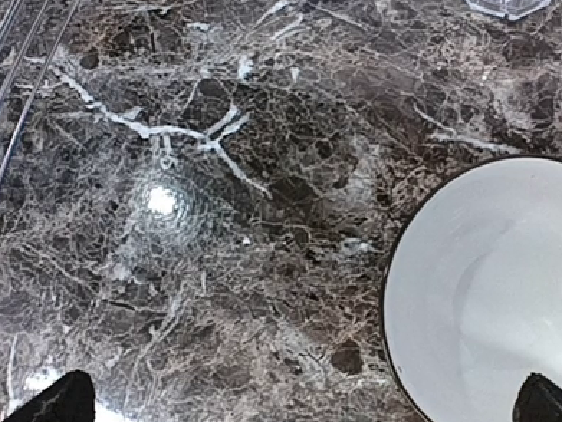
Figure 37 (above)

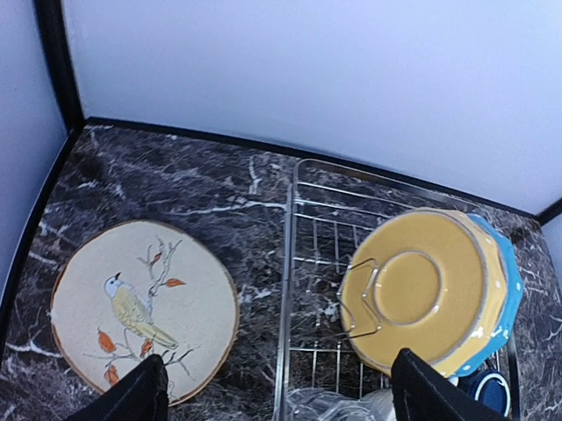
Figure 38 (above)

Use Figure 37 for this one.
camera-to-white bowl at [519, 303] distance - 6.7 inches
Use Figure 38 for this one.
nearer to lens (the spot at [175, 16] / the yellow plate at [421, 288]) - The yellow plate at [421, 288]
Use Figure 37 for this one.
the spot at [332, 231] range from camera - 9.7 inches
